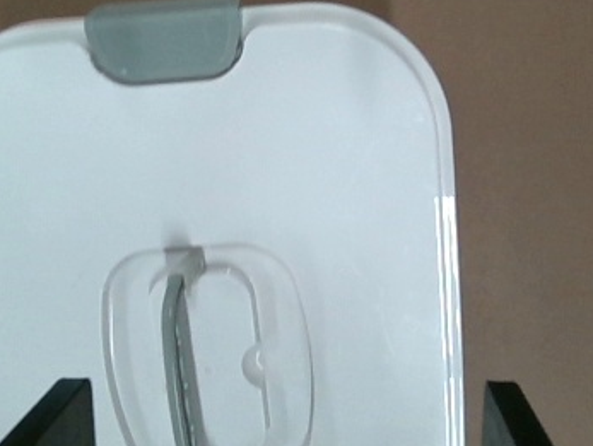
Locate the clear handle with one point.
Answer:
(182,378)

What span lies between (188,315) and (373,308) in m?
0.083

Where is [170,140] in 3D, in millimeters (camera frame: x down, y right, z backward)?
(-35, -53, -282)

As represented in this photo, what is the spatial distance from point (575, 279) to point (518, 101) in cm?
13.0

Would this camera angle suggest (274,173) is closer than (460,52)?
Yes

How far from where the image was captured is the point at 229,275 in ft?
0.982

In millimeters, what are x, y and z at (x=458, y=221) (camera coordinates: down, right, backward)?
(-1, 110, -443)

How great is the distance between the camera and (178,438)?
0.313m

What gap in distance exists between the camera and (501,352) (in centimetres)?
46.9

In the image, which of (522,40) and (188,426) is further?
(522,40)

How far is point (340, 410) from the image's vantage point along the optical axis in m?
0.317

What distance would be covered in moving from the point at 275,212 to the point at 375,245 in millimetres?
45

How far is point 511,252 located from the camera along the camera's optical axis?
0.447 metres

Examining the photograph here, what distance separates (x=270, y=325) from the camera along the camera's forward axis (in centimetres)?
30.6

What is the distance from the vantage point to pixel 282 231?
291 mm

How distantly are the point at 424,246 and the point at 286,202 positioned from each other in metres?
0.063

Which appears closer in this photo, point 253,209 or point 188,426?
point 253,209

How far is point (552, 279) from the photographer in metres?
0.450
